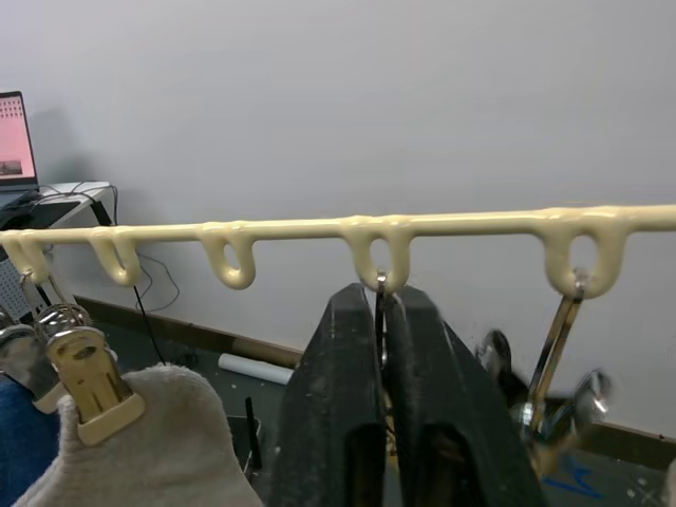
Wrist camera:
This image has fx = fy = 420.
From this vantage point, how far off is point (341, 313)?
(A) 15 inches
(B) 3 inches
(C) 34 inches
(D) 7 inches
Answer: B
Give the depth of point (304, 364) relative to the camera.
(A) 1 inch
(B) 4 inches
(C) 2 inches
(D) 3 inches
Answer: D
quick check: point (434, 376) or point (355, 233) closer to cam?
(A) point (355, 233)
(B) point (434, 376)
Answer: B
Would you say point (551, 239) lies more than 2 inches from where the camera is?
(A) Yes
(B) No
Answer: A
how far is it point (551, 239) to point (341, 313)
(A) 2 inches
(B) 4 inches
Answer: A
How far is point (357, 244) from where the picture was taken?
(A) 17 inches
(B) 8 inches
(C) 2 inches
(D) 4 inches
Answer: D
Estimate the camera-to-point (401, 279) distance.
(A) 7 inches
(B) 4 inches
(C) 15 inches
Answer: B
